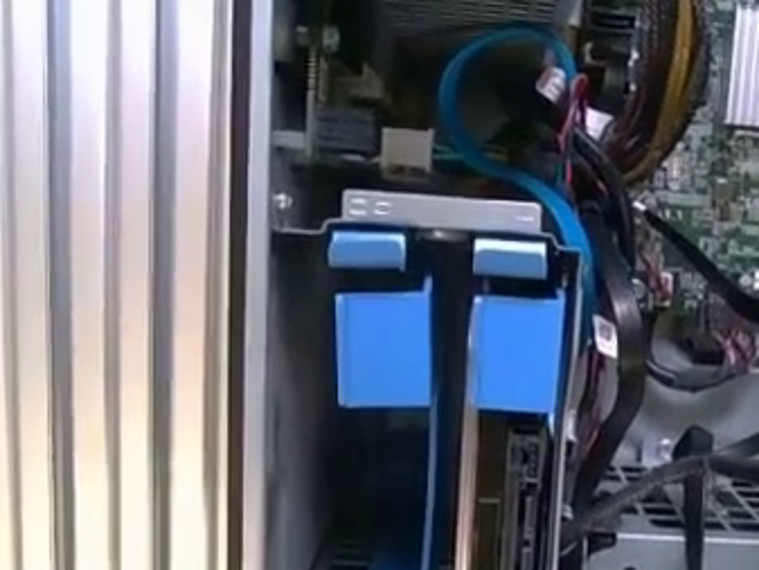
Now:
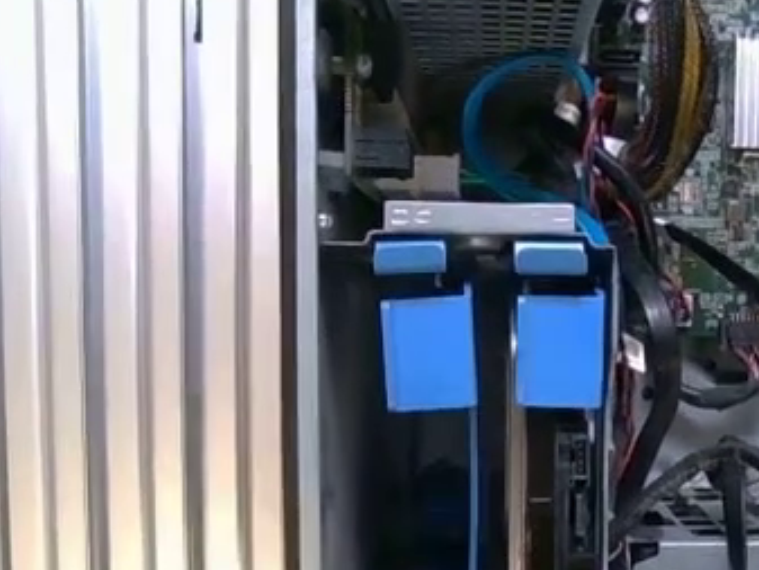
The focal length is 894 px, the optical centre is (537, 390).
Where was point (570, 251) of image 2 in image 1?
[531, 254]
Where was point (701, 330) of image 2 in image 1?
[680, 309]
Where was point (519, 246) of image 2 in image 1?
[479, 245]
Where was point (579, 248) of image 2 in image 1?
[541, 251]
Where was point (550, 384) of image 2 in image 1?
[504, 387]
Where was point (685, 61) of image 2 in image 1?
[676, 41]
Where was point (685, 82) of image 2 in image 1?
[675, 62]
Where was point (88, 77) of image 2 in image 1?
[57, 8]
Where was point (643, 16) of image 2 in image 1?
out of view
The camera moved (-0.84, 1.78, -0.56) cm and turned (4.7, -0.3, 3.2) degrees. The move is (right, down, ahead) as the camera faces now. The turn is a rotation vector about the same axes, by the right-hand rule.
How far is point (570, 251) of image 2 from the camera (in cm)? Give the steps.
In image 1: (531, 254)
Lens distortion: small
With the camera's turn undone = (531, 254) rotated by (-4.7, 0.3, -3.2) degrees = (530, 329)
Parallax in y = 329 - 251 = 78 px
Pixels from centre = 329 - 390 = -61 px
Depth = (focal length * move down - pixels from centre * move ahead) / parallax = (894 * 1.78 - (-61) * (-0.56)) / 78 = (1591.32 - 34.16) / 78 = 1557.16 / 78 = 20.0 cm
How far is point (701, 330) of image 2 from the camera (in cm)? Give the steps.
In image 1: (680, 309)
Lens distortion: small
With the camera's turn undone = (680, 309) rotated by (-4.7, 0.3, -3.2) degrees = (681, 375)
Parallax in y = 375 - 330 = 45 px
Pixels from centre = 375 - 390 = -15 px
Depth = (focal length * move down - pixels from centre * move ahead) / parallax = (894 * 1.78 - (-15) * (-0.56)) / 45 = (1591.32 - 8.4) / 45 = 1582.92 / 45 = 35.2 cm
